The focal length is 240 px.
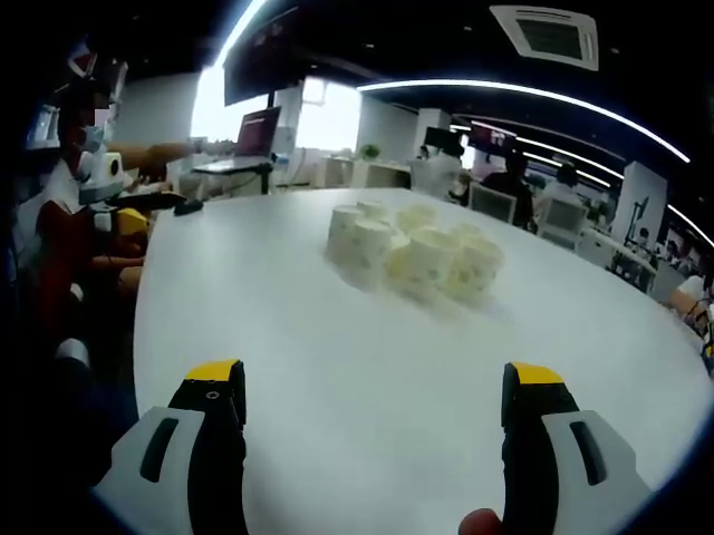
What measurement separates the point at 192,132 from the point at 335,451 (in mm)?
4573

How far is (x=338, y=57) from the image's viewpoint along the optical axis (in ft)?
9.896

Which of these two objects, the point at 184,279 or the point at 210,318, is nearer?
the point at 210,318

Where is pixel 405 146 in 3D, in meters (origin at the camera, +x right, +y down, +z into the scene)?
(0.955, -3.145, 6.019)

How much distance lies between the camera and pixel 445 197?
7.045 feet

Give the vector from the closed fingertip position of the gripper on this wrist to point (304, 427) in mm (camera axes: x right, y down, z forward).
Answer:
(-61, 70, 10)

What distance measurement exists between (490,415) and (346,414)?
127mm

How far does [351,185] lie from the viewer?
4.126 meters

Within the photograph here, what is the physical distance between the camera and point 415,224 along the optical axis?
409mm

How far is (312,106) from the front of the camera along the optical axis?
13.104ft

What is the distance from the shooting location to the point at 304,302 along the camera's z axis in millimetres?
278

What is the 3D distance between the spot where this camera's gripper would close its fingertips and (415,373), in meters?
0.095

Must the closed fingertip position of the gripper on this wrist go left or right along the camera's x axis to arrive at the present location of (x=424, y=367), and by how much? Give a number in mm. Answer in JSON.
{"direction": "right", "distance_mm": 41}

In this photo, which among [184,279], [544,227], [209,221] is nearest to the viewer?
[184,279]

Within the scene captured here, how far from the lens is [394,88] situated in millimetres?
4503

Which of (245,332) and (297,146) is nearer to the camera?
(245,332)

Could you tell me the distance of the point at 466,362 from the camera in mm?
217

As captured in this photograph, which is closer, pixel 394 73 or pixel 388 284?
pixel 388 284

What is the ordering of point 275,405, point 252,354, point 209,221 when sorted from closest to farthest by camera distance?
point 275,405, point 252,354, point 209,221

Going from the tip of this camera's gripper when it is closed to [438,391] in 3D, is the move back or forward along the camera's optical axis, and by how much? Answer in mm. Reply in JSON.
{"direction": "forward", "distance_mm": 56}

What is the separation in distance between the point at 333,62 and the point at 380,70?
3.393ft

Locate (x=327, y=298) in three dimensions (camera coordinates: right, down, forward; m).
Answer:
(-0.055, 0.049, 0.293)

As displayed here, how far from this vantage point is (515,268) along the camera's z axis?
469 mm

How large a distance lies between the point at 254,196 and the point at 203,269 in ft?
1.705

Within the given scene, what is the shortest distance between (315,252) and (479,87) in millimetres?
4873

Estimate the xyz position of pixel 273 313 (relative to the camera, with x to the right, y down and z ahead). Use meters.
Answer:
(-0.111, 0.063, 0.249)

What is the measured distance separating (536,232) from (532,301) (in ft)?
6.906
